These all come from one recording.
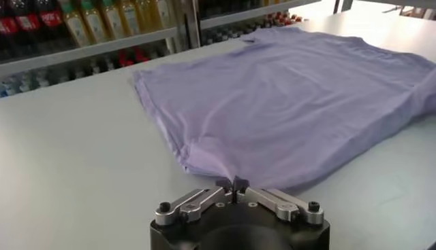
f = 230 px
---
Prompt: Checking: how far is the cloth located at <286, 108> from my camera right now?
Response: about 366 millimetres

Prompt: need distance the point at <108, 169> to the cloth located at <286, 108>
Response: about 279 millimetres

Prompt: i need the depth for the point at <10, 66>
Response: about 831 millimetres

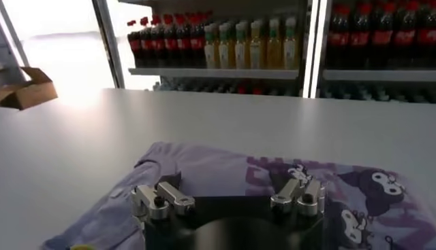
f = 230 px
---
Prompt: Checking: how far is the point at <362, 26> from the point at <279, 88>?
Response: about 456 millimetres

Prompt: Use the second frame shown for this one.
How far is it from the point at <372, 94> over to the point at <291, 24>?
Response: about 502 millimetres

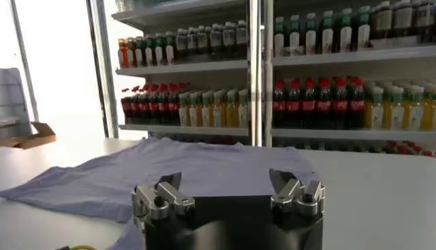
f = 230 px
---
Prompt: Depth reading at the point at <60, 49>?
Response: about 2015 millimetres

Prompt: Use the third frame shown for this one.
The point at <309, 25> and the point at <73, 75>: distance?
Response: about 2119 millimetres

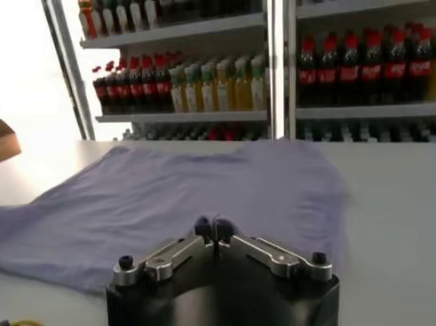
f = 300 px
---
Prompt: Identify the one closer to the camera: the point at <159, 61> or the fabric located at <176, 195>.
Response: the fabric located at <176, 195>

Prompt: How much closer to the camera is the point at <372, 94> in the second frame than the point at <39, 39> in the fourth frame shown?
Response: 1126 millimetres

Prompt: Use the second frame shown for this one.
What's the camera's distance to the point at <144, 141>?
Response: about 391 millimetres

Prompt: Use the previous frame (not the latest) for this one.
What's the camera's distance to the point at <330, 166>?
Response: about 442 millimetres

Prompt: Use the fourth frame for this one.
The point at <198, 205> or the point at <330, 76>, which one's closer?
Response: the point at <198, 205>

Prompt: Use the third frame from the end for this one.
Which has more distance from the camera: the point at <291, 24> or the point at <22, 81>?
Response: the point at <22, 81>

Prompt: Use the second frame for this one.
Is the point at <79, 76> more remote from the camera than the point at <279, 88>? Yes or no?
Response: yes

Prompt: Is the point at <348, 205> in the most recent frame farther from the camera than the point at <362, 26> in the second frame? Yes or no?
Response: no

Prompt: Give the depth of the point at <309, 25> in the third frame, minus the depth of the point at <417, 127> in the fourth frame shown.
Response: -516 millimetres

